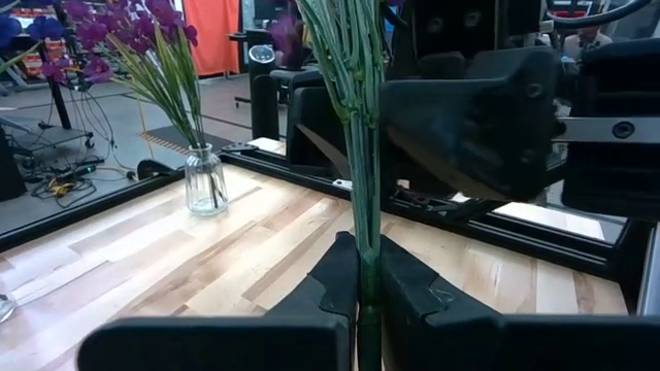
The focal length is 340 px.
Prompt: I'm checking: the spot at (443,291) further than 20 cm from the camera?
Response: no

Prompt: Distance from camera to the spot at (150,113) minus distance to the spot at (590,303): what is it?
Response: Measured from the camera, the spot at (150,113) sits behind the spot at (590,303) by 365.8 cm.

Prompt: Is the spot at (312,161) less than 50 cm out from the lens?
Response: yes

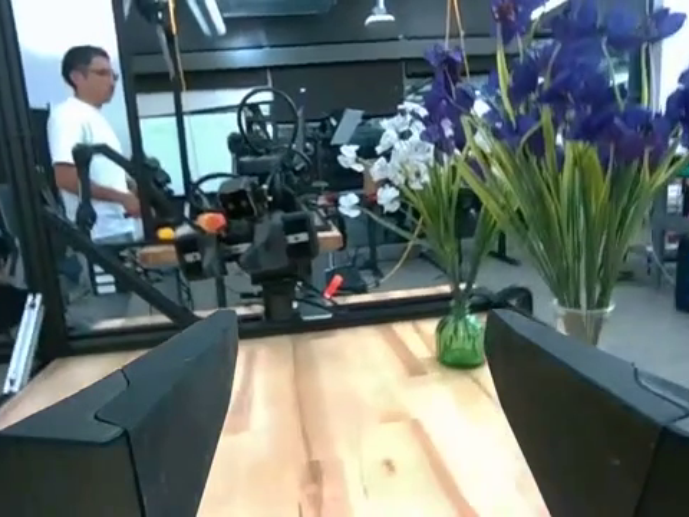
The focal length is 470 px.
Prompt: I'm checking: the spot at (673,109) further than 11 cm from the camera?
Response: yes

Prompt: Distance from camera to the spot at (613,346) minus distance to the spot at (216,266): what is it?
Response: Measured from the camera, the spot at (613,346) sits behind the spot at (216,266) by 205.0 cm.

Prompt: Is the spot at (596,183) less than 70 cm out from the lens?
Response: yes

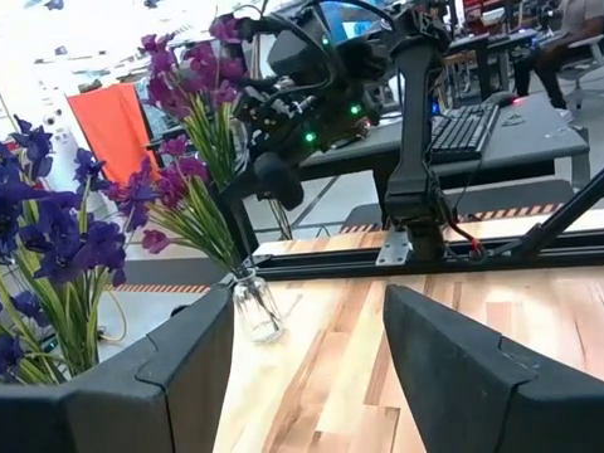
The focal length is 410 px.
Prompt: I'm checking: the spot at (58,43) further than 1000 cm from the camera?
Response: no

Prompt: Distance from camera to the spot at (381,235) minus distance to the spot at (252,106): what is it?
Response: Measured from the camera, the spot at (381,235) sits behind the spot at (252,106) by 40.0 cm.

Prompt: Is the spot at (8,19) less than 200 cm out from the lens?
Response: no

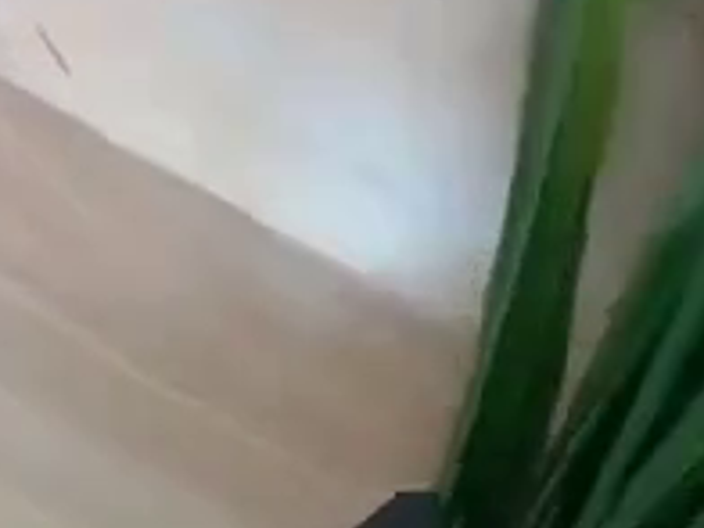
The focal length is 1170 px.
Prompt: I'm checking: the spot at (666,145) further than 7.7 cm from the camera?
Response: yes

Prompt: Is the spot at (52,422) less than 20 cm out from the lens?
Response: yes

